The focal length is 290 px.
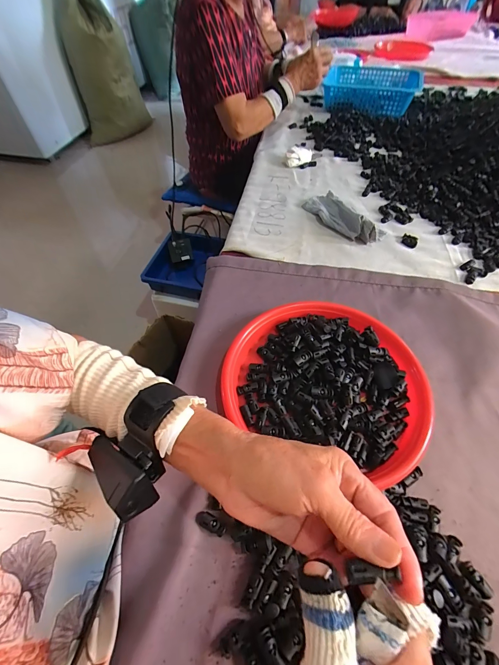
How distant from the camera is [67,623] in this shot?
0.241 meters

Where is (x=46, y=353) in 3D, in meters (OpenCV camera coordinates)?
(-0.174, 0.017, 0.249)

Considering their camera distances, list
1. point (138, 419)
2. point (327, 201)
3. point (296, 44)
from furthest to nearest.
point (296, 44) → point (327, 201) → point (138, 419)

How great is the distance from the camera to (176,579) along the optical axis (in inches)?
11.10

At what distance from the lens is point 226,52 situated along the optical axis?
724 mm

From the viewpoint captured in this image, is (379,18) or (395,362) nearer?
(395,362)

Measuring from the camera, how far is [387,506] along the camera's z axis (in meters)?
0.185

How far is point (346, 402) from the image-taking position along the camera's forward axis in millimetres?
370

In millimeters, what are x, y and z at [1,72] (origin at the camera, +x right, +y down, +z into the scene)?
(-1308, -1367, 1505)

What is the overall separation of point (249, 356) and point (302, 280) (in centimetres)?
18.1

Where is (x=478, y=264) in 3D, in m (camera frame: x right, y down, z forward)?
(0.409, -0.123, 0.532)

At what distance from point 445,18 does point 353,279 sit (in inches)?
79.51

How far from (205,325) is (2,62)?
6.904 feet

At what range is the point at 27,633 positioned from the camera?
199mm

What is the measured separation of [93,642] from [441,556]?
31.7 cm

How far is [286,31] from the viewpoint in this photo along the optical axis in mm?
1439

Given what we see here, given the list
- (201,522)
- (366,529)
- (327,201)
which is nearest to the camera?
(366,529)

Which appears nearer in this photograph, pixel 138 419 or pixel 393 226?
pixel 138 419

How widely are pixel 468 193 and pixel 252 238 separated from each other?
0.464m

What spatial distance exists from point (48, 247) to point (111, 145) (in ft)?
2.832

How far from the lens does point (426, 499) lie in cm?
32.8

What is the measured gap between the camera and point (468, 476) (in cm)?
34.1

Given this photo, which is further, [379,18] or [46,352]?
[379,18]
